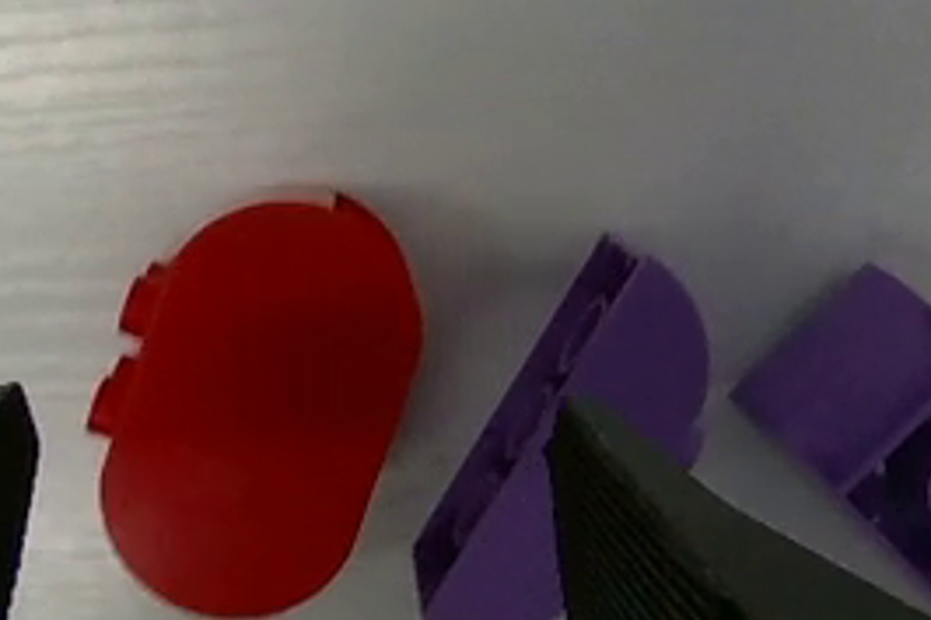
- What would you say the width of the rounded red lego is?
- 0.038m.
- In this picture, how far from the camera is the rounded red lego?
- 0.192m.
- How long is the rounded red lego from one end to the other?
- 0.062m.
